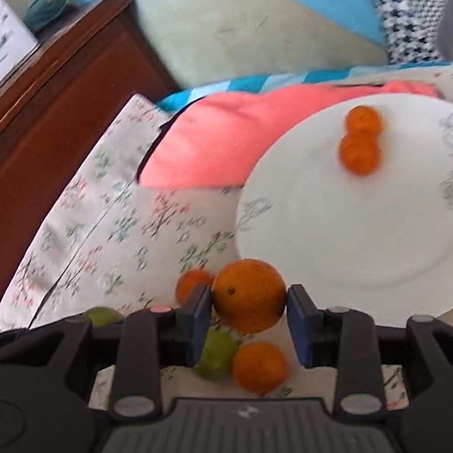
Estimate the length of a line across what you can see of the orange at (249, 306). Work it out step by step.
True span: about 2.8 cm
Edges: (249, 259), (249, 333)
Span in pixels = 333 - 259 = 74 px
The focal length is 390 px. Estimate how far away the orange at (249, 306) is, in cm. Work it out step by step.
Distance from the camera = focal length * true span / span in pixels = 390 * 2.8 / 74 = 14.8 cm
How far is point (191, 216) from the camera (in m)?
0.350
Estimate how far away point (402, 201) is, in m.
0.253
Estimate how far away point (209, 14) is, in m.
0.436
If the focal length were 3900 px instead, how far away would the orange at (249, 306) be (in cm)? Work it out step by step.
Distance from the camera = focal length * true span / span in pixels = 3900 * 2.8 / 74 = 147.6 cm
